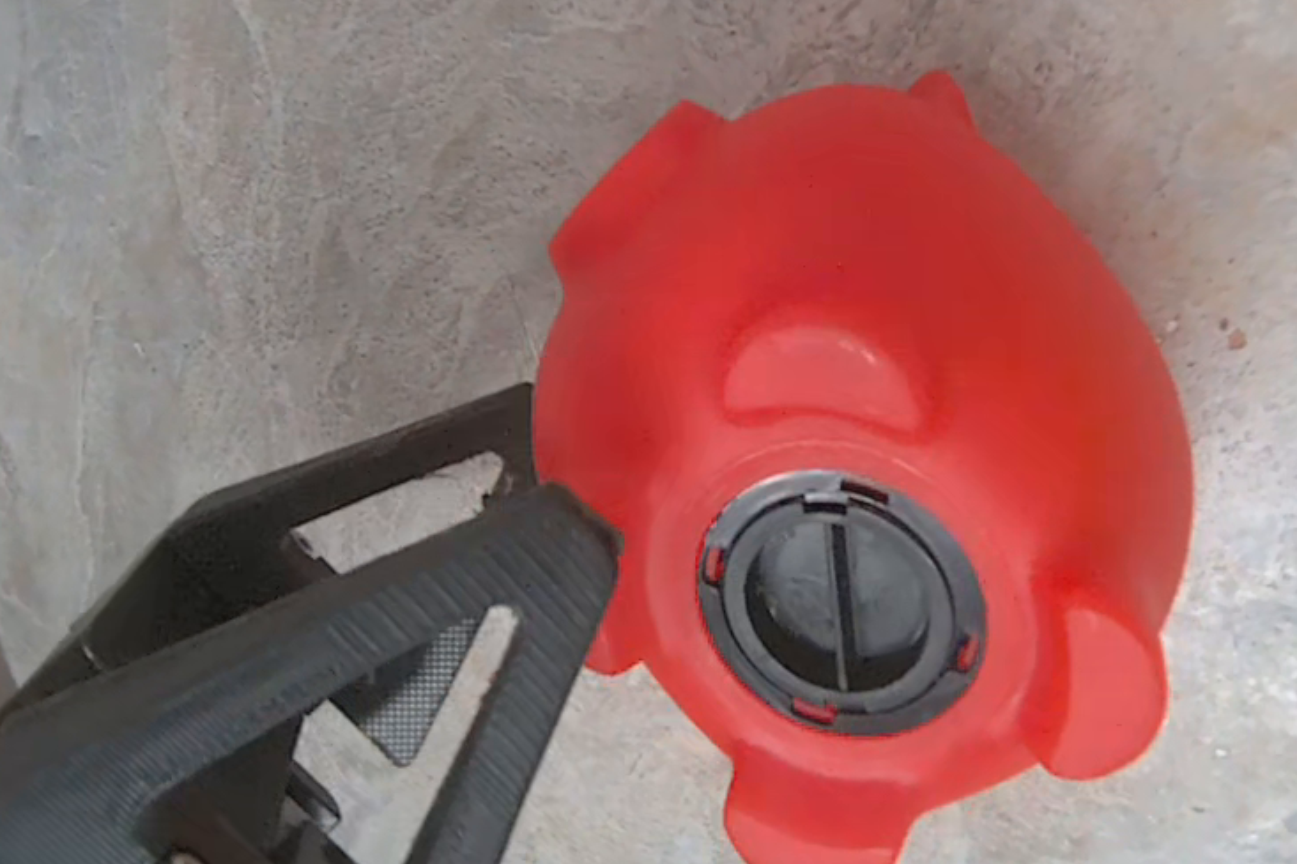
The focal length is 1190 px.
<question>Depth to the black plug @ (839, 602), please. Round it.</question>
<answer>18 cm.</answer>
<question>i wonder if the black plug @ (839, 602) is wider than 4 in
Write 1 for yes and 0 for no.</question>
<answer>0</answer>
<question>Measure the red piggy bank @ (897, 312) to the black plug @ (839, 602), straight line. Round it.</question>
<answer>4 cm.</answer>
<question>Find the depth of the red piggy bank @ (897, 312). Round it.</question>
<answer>16 cm.</answer>
